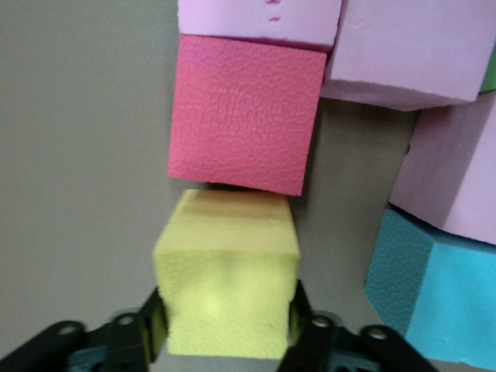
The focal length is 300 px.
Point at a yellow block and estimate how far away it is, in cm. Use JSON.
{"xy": [226, 253], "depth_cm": 12.3}
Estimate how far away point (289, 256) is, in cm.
12.3
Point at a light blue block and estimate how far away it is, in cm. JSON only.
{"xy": [431, 280], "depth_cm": 13.6}
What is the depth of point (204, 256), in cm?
12.4
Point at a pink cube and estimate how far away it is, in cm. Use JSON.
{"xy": [445, 185], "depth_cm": 13.7}
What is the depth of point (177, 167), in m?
0.130
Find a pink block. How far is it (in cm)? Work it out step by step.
Position in the image: (246, 96)
Opposite edges: (232, 183), (253, 43)
Apparent size = √((253 - 232)² + (183 - 43)²) = 142 px
Actual size ≈ 5.7 cm
Distance = focal length × actual size / apparent size = 300 × 5.7 / 142 = 12.0 cm
